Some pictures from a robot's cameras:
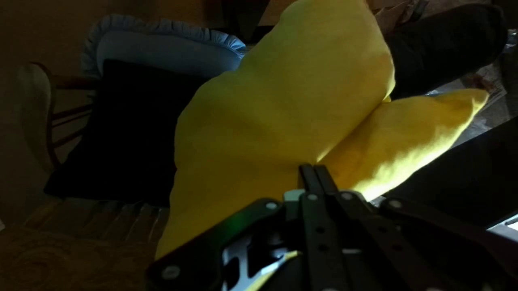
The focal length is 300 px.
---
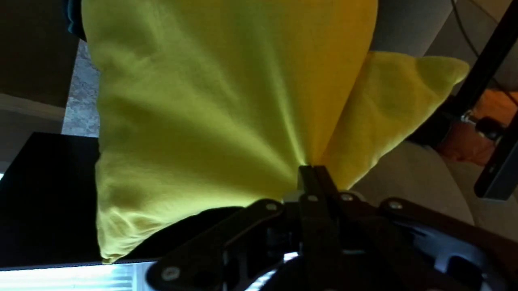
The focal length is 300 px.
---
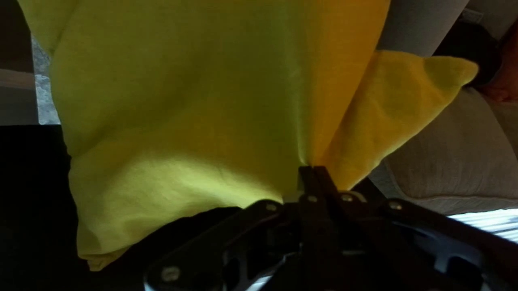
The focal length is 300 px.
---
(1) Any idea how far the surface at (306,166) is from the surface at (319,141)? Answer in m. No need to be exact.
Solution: 0.02 meters.
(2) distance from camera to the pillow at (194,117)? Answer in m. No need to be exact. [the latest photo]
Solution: 0.20 meters.
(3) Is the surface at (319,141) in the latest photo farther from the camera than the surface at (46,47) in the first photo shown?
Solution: No.
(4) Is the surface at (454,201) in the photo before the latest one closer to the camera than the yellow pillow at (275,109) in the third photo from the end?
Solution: No.
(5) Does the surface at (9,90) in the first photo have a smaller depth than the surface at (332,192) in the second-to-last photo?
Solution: No.
